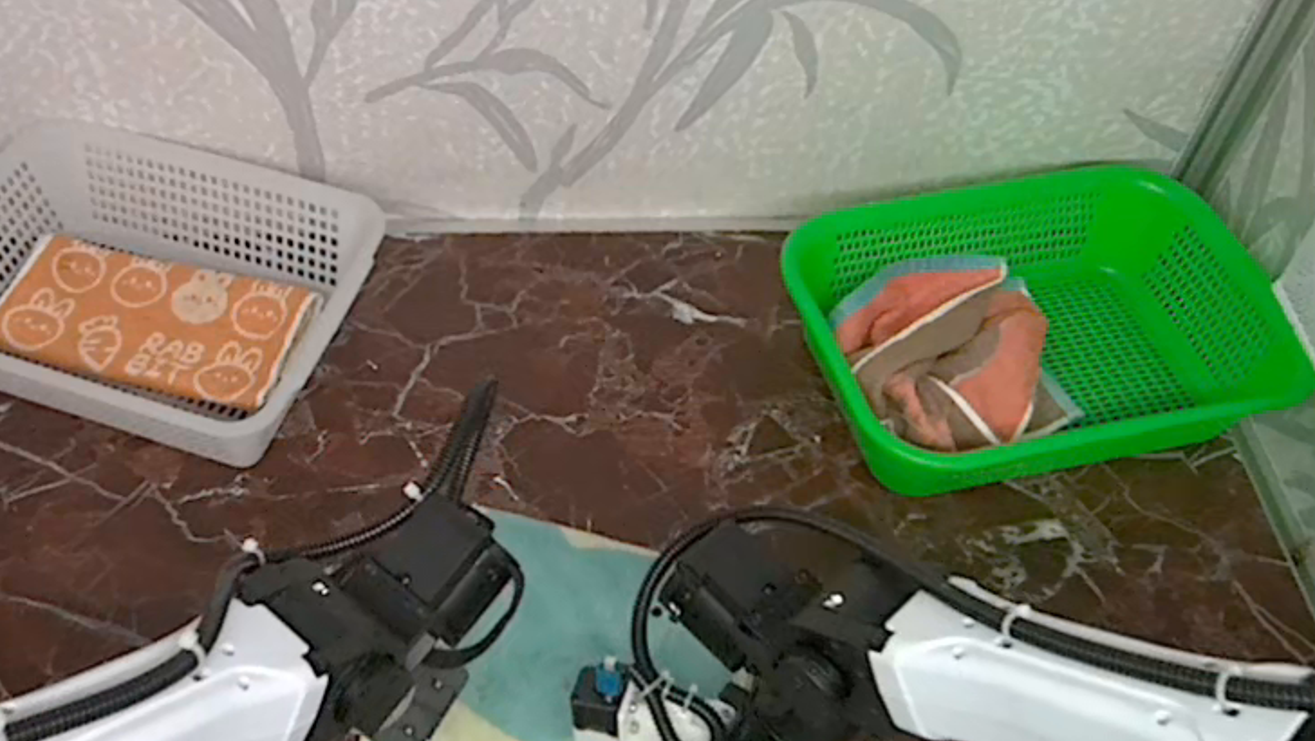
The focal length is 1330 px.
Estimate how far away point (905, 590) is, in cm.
63.7
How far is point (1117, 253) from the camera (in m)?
1.192
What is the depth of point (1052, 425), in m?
1.094
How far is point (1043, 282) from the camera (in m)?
1.192
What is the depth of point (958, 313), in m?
1.133
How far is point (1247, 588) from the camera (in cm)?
100.8
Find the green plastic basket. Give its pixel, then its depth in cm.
(1164, 326), 115.9 cm
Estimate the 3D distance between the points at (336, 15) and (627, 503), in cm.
47.0
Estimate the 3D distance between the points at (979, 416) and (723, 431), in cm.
20.4
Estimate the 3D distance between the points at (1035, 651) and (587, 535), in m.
0.481
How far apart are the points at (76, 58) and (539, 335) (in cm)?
46.5
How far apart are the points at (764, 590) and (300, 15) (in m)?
0.643
